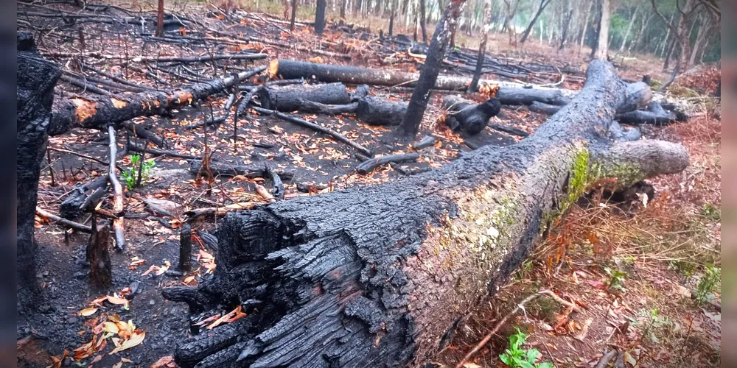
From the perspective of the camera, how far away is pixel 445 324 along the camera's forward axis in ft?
7.98

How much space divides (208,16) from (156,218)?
12913 mm

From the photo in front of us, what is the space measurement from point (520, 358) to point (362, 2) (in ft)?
96.4

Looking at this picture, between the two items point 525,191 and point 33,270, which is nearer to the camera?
point 33,270

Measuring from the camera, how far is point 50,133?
4414mm

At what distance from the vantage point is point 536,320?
3.29m

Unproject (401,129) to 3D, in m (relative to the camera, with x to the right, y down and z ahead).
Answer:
(0.62, -1.03, 7.81)

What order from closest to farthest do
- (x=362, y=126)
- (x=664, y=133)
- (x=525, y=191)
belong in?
(x=525, y=191), (x=362, y=126), (x=664, y=133)

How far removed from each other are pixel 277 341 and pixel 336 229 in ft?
2.20

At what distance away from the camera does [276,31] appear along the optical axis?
15273 millimetres

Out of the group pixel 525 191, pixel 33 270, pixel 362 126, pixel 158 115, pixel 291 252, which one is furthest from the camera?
pixel 362 126

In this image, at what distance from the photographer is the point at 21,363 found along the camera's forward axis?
2426 mm

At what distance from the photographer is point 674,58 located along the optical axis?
102 ft

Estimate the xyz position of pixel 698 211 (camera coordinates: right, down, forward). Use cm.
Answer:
(454, 38, 571)

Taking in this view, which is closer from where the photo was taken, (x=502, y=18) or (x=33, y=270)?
(x=33, y=270)

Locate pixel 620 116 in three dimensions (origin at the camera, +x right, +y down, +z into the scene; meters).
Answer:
(6.54, -1.75, 10.77)

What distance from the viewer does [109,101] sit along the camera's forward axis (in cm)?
561

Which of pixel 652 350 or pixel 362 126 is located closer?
pixel 652 350

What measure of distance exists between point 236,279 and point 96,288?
66.1 inches

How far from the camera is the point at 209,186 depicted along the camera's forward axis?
4.63 m

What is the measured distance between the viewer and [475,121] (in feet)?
27.2

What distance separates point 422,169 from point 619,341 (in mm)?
3826

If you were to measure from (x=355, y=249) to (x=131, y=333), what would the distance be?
1846 mm
